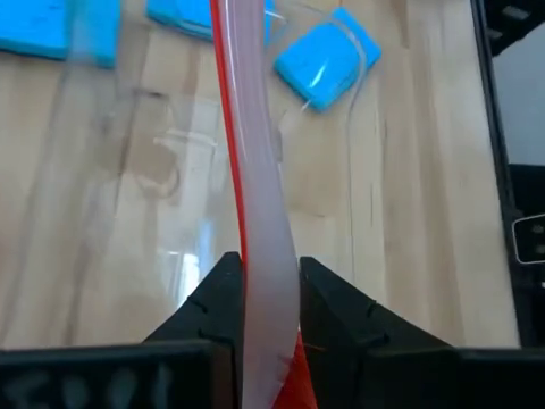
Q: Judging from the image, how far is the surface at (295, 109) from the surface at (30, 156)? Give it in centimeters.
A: ~22.6cm
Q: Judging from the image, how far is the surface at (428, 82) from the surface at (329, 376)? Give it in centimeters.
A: ~41.7cm
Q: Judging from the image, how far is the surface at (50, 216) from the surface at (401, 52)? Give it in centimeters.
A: ~38.7cm
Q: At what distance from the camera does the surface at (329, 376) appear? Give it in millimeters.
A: ~74mm
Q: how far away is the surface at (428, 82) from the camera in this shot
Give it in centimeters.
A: ~42.0cm
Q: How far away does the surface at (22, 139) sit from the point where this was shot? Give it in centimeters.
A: ~25.8cm
